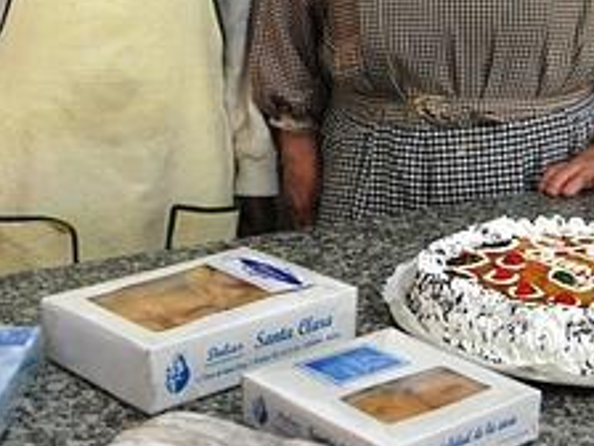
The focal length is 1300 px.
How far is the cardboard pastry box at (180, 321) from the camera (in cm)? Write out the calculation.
Endpoints: (57, 365), (354, 287)
Actual size ~ 25.0 cm
Size in the image = sqrt((354 - 57)**2 + (365 - 287)**2) = 307 px
Distance = focal length * actual size / size in the image = 1300 * 25.0 / 307 = 105.9 cm
